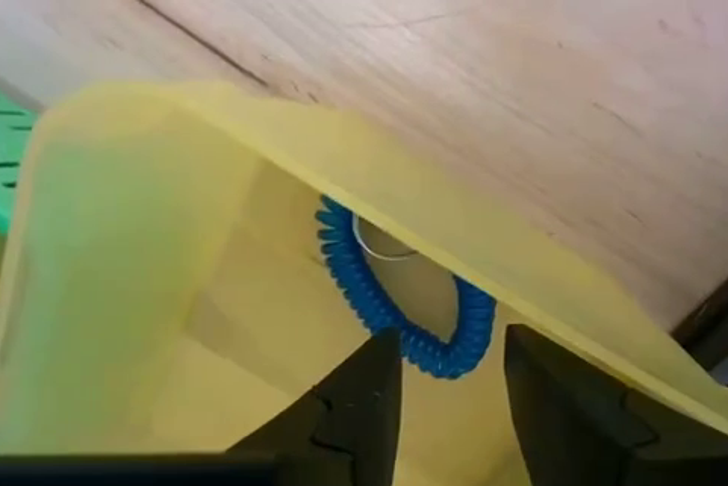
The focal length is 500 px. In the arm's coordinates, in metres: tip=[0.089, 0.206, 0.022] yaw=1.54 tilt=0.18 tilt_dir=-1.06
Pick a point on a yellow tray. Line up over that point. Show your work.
Yellow tray: pixel (164, 305)
Spot straight below the gripper: (469, 296)
Gap right in the image ≈ -0.092 m
Gap up in the image ≈ -0.012 m
Image right, in the arm's axes = (cos(yaw), sin(yaw)) = (cos(1.54), sin(1.54)) = (0.031, 1.000)
Image up, in the arm's axes = (-sin(yaw), cos(yaw)) = (-1.000, 0.031)
Move = gap right · image right + gap up · image up = -0.092 · (0.031, 1.000) + (-0.012) · (-1.000, 0.031) = (0.009, -0.092) m
New position = tip + move = (0.089, 0.206) + (0.009, -0.092) = (0.098, 0.114) m
Distance to move = √(0.009² + (-0.092)²) = 0.092 m
Lined up before the move (within 0.02 m)? 0.092 ≥ 0.02, so no
